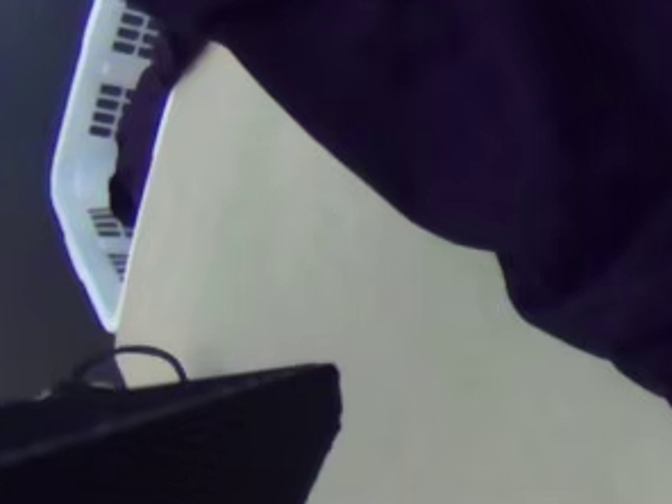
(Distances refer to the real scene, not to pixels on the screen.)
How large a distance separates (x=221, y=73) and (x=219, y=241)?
141mm

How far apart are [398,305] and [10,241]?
1.212 metres

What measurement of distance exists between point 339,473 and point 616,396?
212 mm

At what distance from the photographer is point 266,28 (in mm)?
310

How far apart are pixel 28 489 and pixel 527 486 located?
12.41 inches

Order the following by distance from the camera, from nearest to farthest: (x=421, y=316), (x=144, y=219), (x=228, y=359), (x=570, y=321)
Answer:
(x=570, y=321), (x=421, y=316), (x=228, y=359), (x=144, y=219)

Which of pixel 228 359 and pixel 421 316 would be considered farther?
pixel 228 359

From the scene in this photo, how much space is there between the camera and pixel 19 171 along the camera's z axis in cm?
139.5

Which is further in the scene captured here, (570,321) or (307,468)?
(570,321)

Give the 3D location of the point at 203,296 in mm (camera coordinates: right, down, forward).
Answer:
(-111, 37, 637)

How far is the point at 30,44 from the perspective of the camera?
1328 mm

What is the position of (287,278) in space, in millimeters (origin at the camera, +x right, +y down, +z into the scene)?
(-33, 17, 524)

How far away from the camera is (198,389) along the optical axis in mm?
87

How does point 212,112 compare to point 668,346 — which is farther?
point 212,112

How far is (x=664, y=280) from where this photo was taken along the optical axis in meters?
0.263

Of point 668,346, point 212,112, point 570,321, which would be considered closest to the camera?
point 668,346

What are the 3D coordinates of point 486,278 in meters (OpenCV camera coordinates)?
(0.072, 0.013, 0.369)

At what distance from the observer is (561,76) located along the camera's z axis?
0.277 metres

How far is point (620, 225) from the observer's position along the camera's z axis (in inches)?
10.88

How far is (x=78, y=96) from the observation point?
3.535 ft

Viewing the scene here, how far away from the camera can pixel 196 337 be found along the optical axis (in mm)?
643

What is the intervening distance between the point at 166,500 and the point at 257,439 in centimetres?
1.8

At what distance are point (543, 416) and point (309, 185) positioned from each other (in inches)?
9.26
